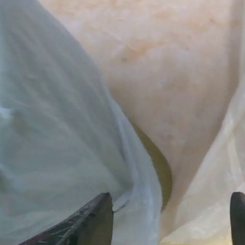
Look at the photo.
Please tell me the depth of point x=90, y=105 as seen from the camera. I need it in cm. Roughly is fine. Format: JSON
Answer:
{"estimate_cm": 23}
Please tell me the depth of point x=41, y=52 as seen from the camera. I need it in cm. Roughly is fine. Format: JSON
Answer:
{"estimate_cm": 19}
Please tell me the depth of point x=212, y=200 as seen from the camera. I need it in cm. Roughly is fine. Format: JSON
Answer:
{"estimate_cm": 29}
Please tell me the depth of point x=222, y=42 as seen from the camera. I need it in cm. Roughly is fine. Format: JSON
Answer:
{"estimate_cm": 44}
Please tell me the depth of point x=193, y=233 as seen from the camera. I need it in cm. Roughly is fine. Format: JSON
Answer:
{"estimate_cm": 30}
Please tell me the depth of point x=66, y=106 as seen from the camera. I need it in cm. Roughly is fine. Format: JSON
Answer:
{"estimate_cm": 20}
